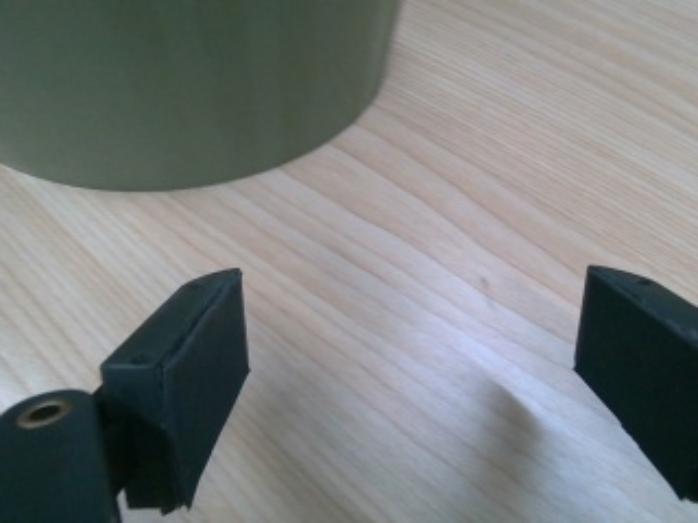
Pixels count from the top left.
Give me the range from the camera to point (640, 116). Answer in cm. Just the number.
17.7
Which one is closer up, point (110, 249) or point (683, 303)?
point (683, 303)
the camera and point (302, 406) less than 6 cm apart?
nope
